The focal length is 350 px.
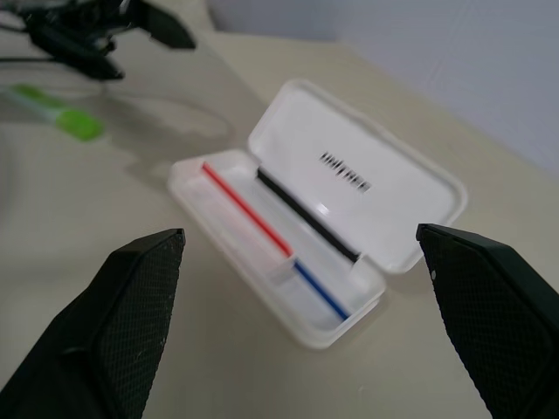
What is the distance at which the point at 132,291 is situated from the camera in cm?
6.7

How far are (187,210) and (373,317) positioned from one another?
0.576 ft

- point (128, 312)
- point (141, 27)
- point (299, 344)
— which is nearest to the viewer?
point (128, 312)

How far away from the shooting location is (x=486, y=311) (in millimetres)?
70

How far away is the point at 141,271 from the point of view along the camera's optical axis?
7.1cm

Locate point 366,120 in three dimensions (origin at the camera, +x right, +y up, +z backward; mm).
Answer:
(86, 82, -321)

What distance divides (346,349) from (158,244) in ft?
0.609

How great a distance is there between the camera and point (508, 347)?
0.064 m

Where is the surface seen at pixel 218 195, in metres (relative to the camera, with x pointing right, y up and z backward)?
(-0.052, 0.013, -0.324)

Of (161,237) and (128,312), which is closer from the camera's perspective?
(128,312)

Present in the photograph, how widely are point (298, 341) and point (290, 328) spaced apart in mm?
10

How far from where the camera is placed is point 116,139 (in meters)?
0.347

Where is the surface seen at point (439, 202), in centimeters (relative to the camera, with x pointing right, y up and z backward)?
(13.6, 0.5, -28.3)

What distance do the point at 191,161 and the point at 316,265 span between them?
0.156m

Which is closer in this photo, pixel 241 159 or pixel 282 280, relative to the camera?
pixel 282 280

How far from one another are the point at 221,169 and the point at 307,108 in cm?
10.8

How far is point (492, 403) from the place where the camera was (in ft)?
0.219

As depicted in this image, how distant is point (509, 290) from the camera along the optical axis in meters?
0.064

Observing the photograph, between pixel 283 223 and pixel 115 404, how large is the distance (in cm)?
25.3

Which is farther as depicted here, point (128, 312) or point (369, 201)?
point (369, 201)

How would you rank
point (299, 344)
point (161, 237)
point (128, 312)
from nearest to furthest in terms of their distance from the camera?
point (128, 312)
point (161, 237)
point (299, 344)

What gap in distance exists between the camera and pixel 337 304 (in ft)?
0.837

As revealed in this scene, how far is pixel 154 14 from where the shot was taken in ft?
0.965
